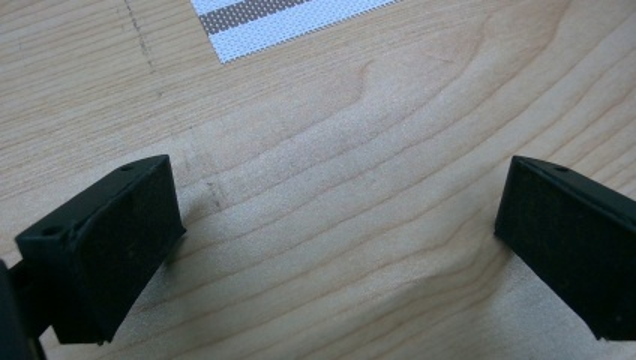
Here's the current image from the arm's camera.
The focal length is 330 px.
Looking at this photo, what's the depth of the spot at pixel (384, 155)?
Estimated at 0.130 m.
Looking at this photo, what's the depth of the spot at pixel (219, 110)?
Estimated at 0.143 m.
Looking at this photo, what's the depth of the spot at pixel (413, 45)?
Estimated at 0.146 m.
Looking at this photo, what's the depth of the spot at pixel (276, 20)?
Estimated at 0.155 m.
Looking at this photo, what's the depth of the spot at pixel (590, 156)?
Estimated at 0.123 m.
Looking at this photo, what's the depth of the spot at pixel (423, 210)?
Estimated at 0.121 m.
